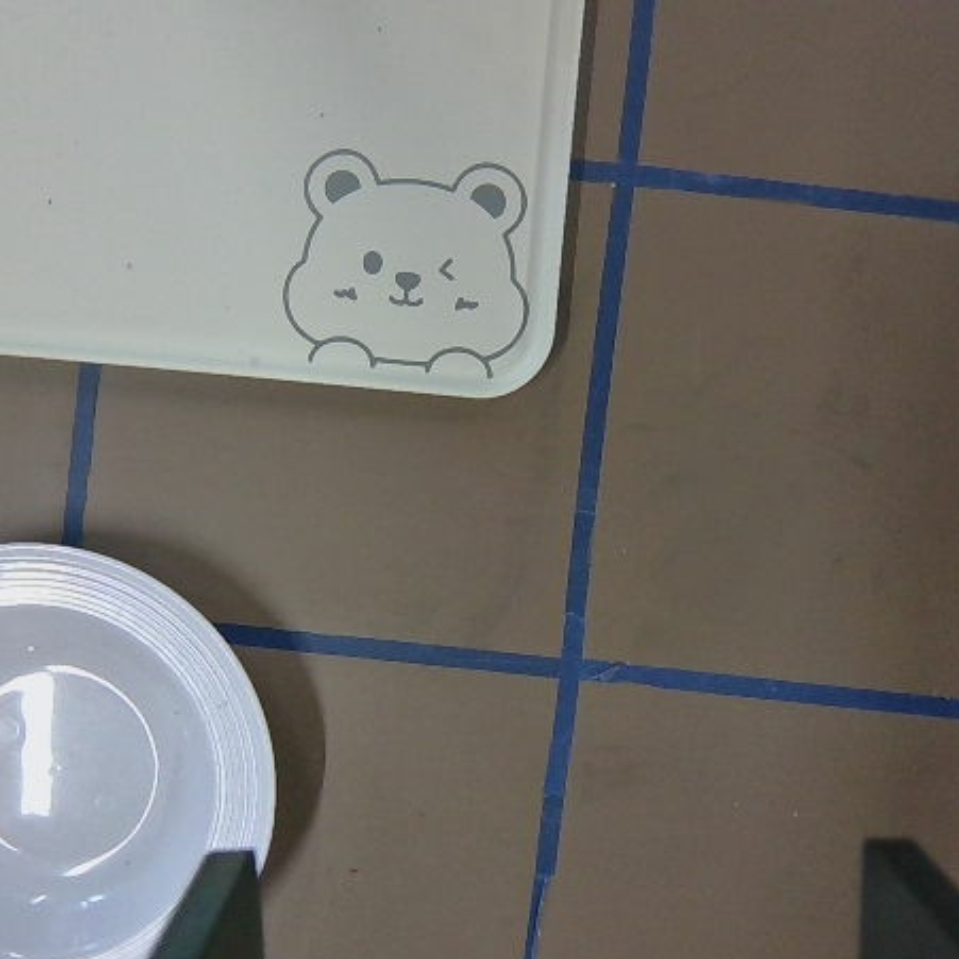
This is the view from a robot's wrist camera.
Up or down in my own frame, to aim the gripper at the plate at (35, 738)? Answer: Down.
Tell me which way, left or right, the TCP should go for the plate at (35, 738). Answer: Left.
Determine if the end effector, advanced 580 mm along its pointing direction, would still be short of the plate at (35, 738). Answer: No.
